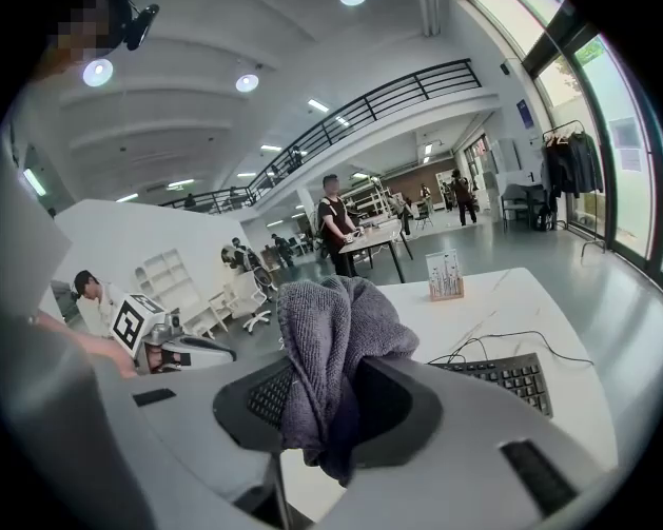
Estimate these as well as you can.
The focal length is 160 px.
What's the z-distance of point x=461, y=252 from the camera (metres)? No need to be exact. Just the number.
2.2

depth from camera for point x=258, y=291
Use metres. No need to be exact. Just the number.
2.3

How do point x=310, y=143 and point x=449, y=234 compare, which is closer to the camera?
point x=449, y=234

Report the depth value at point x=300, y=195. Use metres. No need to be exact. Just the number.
4.4

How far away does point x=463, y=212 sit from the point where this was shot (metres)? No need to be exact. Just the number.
3.3

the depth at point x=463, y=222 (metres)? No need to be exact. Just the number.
3.4

